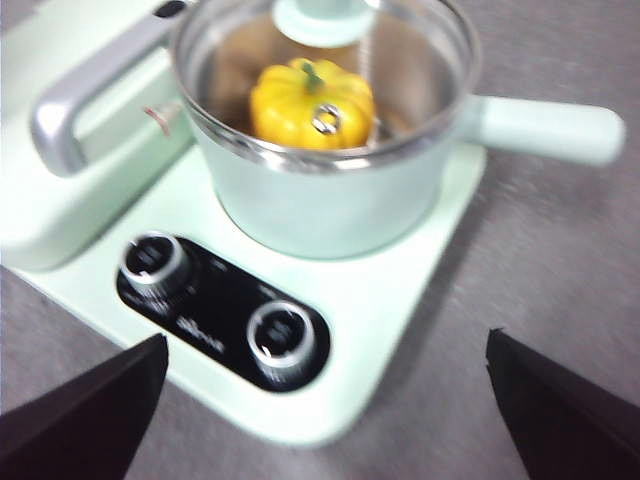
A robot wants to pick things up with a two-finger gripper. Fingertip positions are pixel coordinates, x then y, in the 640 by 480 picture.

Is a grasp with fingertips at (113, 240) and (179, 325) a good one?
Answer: Yes

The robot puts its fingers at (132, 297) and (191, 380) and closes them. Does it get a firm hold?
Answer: No

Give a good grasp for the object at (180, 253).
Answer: [[141, 227], [161, 323]]

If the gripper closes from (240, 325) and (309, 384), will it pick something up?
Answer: Yes

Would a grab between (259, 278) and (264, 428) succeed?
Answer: No

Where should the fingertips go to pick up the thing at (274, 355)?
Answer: [[231, 350], [336, 338]]

